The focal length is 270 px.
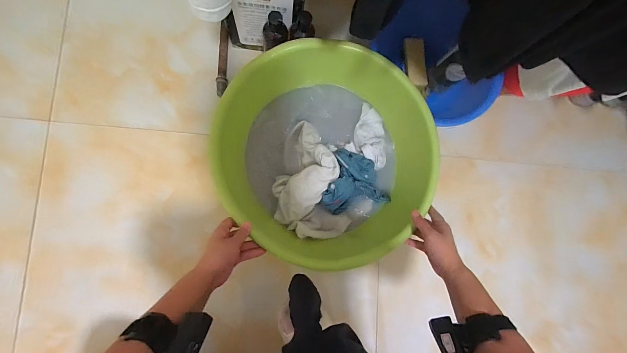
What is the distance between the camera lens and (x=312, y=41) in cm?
55.7

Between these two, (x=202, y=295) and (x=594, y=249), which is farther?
(x=594, y=249)

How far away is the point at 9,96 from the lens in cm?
61.1

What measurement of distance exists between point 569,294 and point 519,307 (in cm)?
17.8

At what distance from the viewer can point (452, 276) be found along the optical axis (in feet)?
1.492

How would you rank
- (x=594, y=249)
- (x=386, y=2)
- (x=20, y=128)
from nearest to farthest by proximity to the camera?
(x=386, y=2), (x=20, y=128), (x=594, y=249)

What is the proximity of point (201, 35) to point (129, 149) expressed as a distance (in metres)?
0.328

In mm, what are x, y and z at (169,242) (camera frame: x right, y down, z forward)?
(-339, 156, 640)

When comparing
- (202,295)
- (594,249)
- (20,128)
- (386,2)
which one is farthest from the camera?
(594,249)

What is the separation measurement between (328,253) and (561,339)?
29.83 inches

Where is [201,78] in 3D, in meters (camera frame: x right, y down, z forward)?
(-0.275, -0.242, 0.672)

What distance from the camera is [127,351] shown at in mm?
303

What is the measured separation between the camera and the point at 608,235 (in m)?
0.800

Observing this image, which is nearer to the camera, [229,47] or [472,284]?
[472,284]

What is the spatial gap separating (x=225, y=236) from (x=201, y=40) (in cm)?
50.7

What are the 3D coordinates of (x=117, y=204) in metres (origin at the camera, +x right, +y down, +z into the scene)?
(-0.451, 0.063, 0.627)

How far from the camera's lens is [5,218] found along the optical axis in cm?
59.6

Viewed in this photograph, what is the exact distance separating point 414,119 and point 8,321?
99.3 centimetres

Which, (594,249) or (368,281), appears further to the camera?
(594,249)

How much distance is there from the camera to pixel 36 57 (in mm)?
623

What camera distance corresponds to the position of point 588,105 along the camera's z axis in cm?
81.7

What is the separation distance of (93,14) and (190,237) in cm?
59.3

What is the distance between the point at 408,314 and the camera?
2.269 feet
